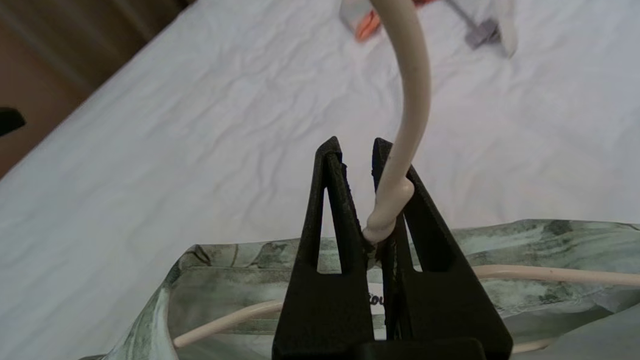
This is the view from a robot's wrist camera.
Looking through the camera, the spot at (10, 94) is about 132.5 cm away.
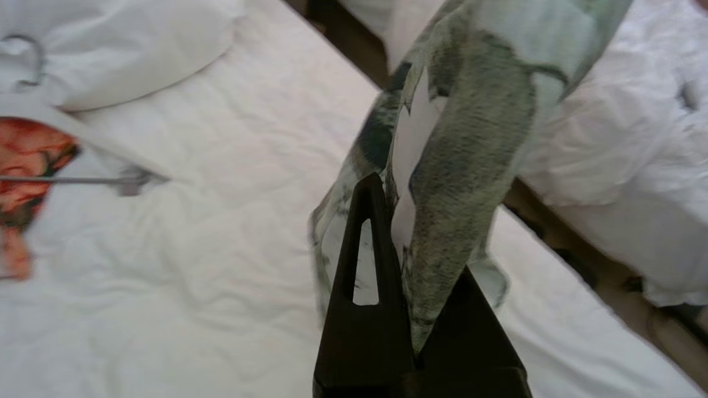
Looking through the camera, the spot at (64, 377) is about 47.1 cm away.
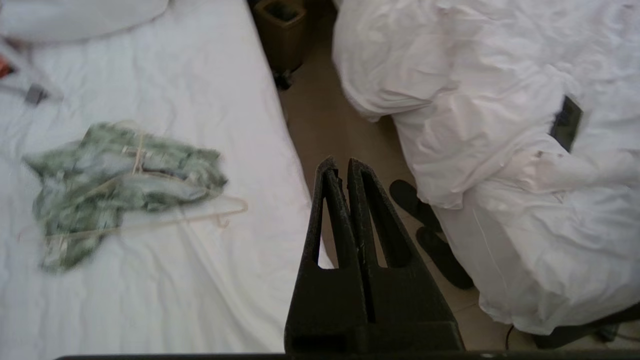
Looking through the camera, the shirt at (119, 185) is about 62.1 cm away.
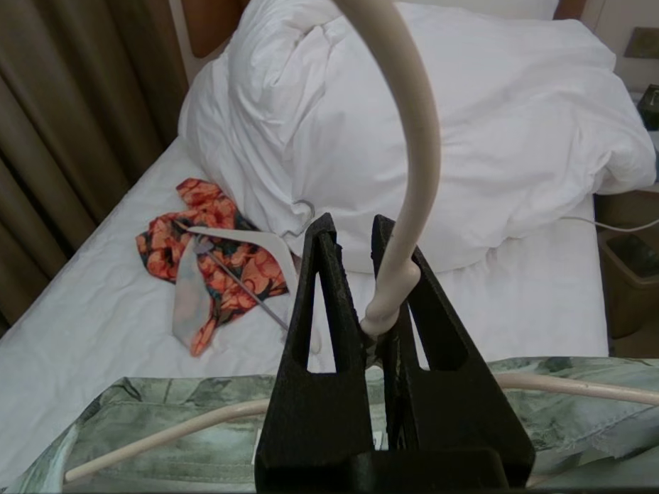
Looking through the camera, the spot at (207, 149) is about 117.2 cm away.
